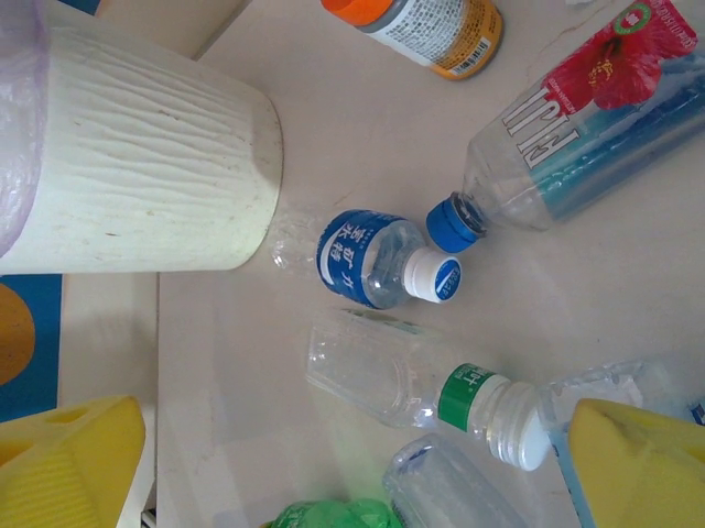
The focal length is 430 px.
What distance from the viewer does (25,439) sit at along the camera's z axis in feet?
0.234

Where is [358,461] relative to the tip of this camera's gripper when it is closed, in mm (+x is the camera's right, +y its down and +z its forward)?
(5, 124, 249)

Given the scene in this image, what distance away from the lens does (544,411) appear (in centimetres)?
18.6

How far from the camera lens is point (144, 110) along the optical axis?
34.6 centimetres

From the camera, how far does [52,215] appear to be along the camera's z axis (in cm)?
31.9

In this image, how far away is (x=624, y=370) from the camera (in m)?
0.175

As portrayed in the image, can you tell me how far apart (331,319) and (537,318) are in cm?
12.9

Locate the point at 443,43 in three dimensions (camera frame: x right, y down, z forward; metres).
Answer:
(0.054, -0.127, 0.248)

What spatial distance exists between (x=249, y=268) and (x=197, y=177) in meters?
0.136

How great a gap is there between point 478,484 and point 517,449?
0.066 meters

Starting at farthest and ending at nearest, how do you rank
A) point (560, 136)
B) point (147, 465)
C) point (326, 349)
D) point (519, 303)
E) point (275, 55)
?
point (147, 465), point (275, 55), point (326, 349), point (519, 303), point (560, 136)

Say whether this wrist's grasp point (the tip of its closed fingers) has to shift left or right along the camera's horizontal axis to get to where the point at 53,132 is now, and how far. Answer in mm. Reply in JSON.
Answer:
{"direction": "left", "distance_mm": 206}

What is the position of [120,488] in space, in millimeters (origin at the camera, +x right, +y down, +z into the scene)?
(-47, 46, 87)

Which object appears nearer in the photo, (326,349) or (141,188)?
(326,349)

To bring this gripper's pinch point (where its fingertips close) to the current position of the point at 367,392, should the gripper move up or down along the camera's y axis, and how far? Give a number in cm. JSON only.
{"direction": "down", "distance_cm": 4.4}

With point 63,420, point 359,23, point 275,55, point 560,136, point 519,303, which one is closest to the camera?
point 63,420

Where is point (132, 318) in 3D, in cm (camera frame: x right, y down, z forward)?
(-37.1, 9.3, 73.4)

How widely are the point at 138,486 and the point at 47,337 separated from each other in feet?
0.947

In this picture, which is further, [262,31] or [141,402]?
[141,402]

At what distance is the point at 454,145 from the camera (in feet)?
0.961

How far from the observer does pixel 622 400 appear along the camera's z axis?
167 millimetres

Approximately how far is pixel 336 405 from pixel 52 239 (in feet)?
0.863

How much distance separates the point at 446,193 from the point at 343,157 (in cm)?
11.9

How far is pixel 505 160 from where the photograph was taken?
20.5 centimetres

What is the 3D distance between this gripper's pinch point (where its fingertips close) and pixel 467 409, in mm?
145

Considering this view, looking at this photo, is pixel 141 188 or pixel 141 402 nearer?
pixel 141 188

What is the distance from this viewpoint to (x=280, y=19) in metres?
0.474
